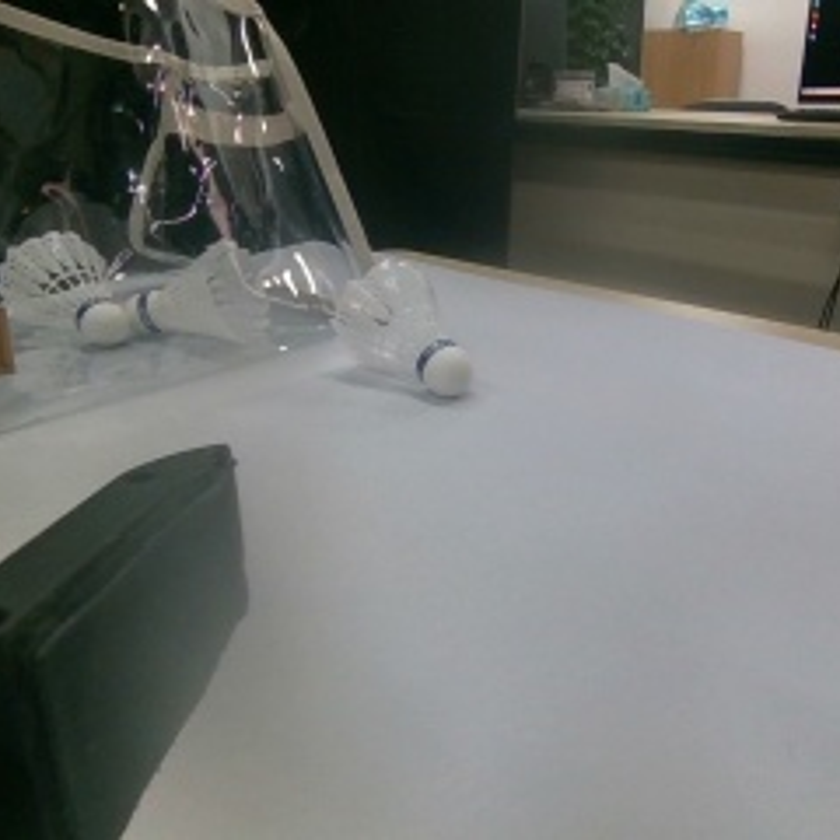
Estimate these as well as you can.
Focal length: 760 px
Ignore everything else; how wide is the white plastic shuttlecock @ (386, 320)? Roughly is fine.
5 centimeters
Quick one: depth of the white plastic shuttlecock @ (386, 320)? Roughly is fine.
39 centimeters
